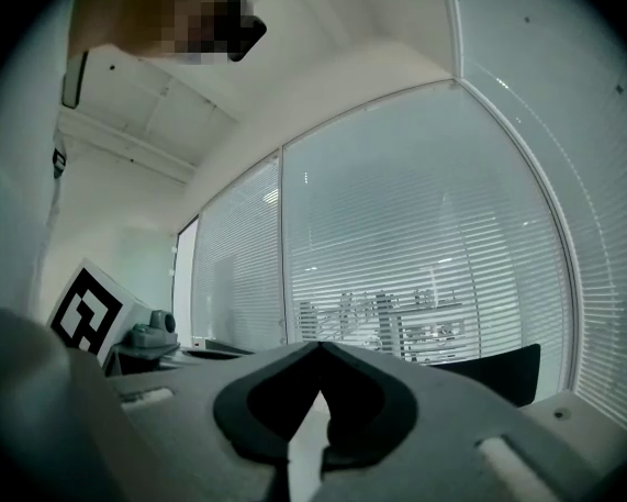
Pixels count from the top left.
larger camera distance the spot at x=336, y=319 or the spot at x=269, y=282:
The spot at x=269, y=282
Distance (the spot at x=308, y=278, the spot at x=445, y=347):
22.9 in
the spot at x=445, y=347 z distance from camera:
15.3 in
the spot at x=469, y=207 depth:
17.0 in
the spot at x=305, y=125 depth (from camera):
37.8 in
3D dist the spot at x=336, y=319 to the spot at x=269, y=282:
15.6 in
